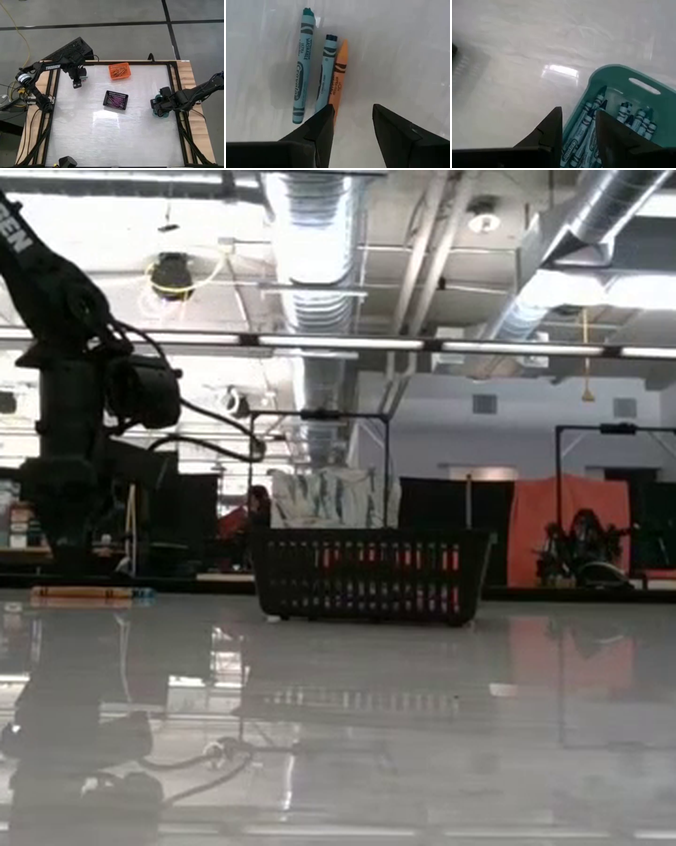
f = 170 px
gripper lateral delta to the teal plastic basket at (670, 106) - 9.6 cm to the right
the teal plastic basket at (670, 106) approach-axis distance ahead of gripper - 5.3 cm
